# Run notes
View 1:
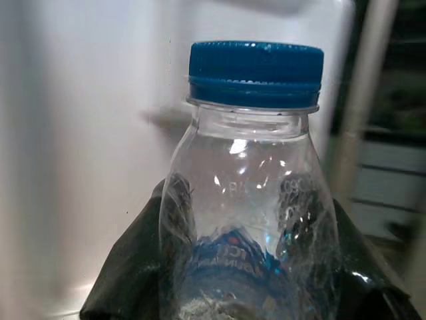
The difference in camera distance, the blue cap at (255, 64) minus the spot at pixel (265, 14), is -194 mm.
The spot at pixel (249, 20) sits 246 mm from the camera.
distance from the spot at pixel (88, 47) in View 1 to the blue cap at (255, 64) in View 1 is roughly 193 mm
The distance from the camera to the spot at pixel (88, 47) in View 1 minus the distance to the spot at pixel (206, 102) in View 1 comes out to 140 mm.
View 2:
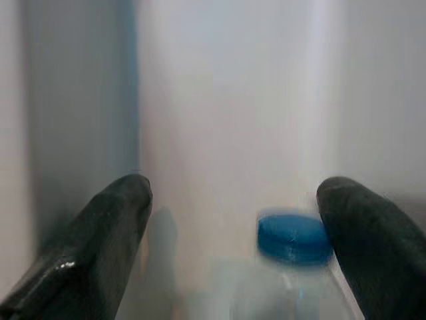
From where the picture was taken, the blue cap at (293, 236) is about 89 mm away.
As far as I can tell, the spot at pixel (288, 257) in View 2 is 87 mm from the camera.
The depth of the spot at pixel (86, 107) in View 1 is 218 mm.
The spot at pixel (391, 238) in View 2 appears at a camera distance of 62 mm.
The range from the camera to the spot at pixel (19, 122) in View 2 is 61 mm.
